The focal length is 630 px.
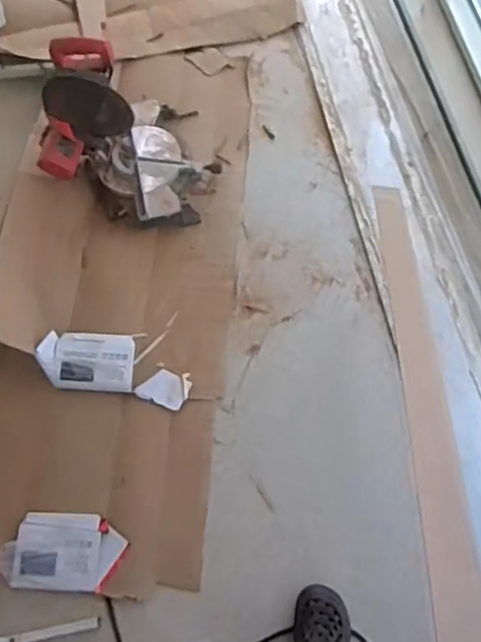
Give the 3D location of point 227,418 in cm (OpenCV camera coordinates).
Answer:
(-3.4, 24.3, 159.8)

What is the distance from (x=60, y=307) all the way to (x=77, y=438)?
0.362 m

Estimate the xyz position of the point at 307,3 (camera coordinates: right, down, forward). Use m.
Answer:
(0.219, -1.037, 2.029)

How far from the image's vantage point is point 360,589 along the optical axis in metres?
1.423

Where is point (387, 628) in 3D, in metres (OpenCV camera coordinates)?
(0.312, 0.652, 1.371)

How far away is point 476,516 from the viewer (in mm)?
1455

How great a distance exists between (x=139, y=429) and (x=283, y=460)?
0.364m

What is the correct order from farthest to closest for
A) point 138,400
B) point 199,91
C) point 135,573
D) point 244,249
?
point 199,91 → point 244,249 → point 138,400 → point 135,573

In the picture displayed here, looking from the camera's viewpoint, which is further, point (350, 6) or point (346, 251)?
point (350, 6)

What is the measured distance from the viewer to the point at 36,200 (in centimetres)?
177.1

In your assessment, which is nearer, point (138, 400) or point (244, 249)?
point (138, 400)

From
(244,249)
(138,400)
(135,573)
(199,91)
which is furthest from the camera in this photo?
(199,91)

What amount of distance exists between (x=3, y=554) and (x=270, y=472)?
64.2 centimetres

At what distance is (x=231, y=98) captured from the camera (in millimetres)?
1951

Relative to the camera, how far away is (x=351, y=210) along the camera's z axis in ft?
5.881

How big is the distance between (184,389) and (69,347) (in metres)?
0.319

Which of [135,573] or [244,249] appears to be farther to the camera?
[244,249]

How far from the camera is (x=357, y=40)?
6.485ft

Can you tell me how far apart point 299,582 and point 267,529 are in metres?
0.133

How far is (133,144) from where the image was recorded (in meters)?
1.783

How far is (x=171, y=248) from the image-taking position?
1.785m

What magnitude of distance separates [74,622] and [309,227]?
115.2 centimetres

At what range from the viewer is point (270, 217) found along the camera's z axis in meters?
1.813
